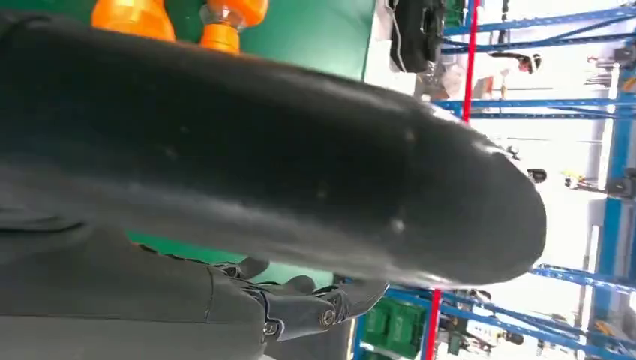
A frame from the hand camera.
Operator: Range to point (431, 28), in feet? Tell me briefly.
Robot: That's 4.0 feet.
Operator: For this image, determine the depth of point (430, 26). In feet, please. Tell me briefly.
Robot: 4.0 feet, roughly.
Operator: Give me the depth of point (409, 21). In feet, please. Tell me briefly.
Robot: 3.9 feet, roughly.
